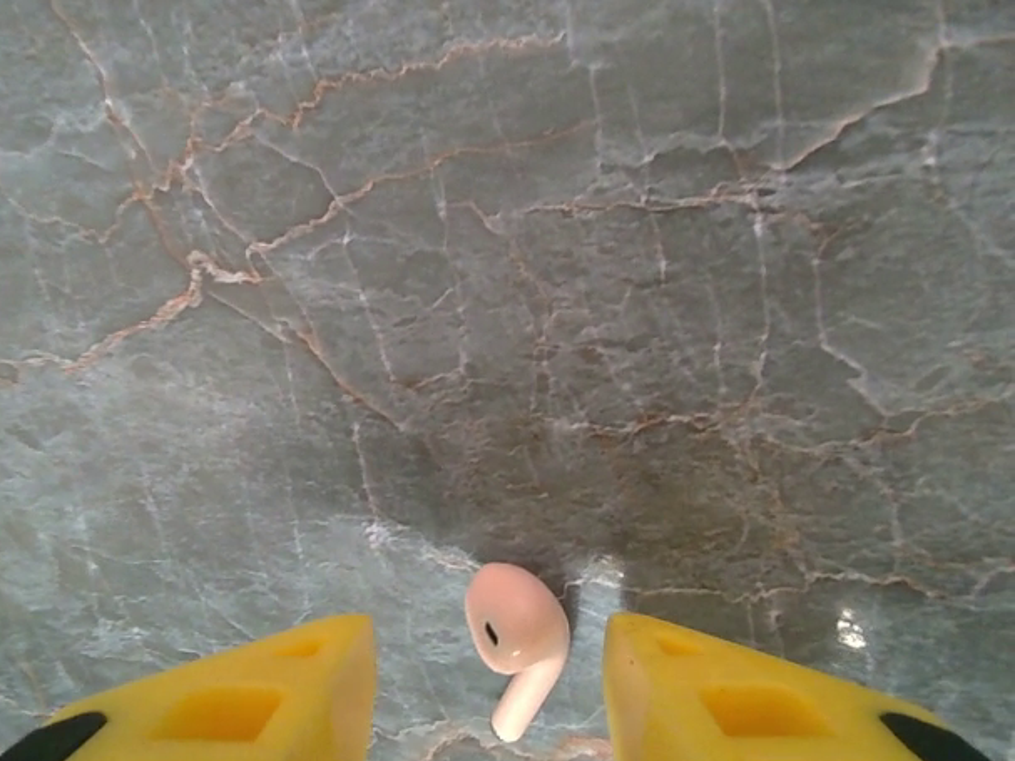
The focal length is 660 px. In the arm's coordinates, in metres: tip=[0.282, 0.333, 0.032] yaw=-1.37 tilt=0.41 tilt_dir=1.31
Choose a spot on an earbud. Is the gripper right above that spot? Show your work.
Earbud: pixel (519, 626)
Going straight down, the gripper lands at: (502, 619)
Gap right in the picture ≈ 0.002 m
Gap up in the picture ≈ 0.000 m
Picture right, in the arm's axes = (cos(yaw), sin(yaw)) = (cos(-1.37), sin(-1.37)) = (0.199, -0.980)
Picture up, in the arm's axes = (-sin(yaw), cos(yaw)) = (0.980, 0.199)
Move = gap right × picture right + gap up × picture up = 0.002 × (0.199, -0.980) + 0.000 × (0.980, 0.199) = (0.000, -0.002) m
Target = tip + move = (0.282, 0.333) + (0.000, -0.002) = (0.282, 0.331) m
Distance to move = √(0.000² + (-0.002)²) = 0.002 m
Lined up (within 0.02 m)? 0.002 < 0.02, so yes
